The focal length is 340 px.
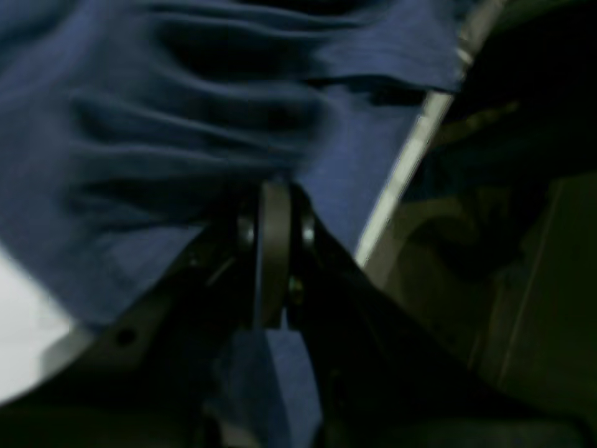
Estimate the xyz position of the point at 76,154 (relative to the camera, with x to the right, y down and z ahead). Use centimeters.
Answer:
(-8.4, -2.6, 12.2)

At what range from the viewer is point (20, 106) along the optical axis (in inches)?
4.53

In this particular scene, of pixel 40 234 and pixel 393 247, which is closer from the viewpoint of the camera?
pixel 40 234

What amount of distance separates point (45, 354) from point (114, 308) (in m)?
0.032

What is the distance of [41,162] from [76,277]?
45mm

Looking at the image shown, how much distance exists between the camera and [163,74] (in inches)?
5.50

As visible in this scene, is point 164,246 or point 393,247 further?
point 393,247

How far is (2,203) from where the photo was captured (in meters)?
0.113

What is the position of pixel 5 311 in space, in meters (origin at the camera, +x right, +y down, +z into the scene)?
(-0.110, 0.033, 0.118)

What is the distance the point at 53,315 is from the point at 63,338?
0.010m

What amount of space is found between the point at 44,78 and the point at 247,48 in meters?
0.085

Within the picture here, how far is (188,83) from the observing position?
0.144 meters

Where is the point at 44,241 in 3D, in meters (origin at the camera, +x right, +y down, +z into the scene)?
(-0.095, 0.006, 0.119)

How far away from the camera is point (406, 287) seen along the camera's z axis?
1325mm

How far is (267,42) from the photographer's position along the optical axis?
161 millimetres

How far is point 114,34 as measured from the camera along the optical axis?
0.437 feet

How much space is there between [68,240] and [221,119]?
3.18 inches

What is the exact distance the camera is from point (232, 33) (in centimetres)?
15.2

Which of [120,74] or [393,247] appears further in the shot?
[393,247]

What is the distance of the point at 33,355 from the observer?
121 millimetres
